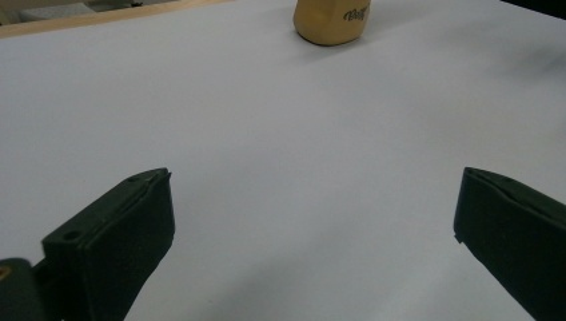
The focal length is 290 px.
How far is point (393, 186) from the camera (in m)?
0.186
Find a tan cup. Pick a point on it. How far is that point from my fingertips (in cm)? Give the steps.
Where the fingertips would meet: pixel (307, 179), depth ≈ 11.4 cm
Tan cup: pixel (329, 20), depth ≈ 30.0 cm
Forward = object depth - fingertip depth = 30.0 - 11.4 = 18.6 cm
Right of the fingertips ≈ 3.8 cm
Down from the fingertips ≈ -15.2 cm
Total distance = √(forward² + right² + down²) = √(18.6² + 3.8² + (-15.2)²) = 24.3 cm
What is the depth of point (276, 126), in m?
0.220
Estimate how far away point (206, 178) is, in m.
0.180
